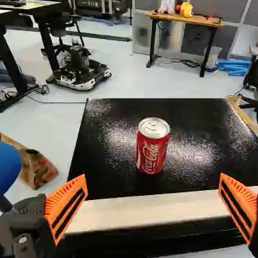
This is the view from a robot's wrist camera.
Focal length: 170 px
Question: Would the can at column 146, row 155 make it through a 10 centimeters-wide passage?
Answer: yes

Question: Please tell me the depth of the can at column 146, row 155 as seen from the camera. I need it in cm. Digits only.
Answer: 30.0

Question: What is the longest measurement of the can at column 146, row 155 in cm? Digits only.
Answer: 11.1

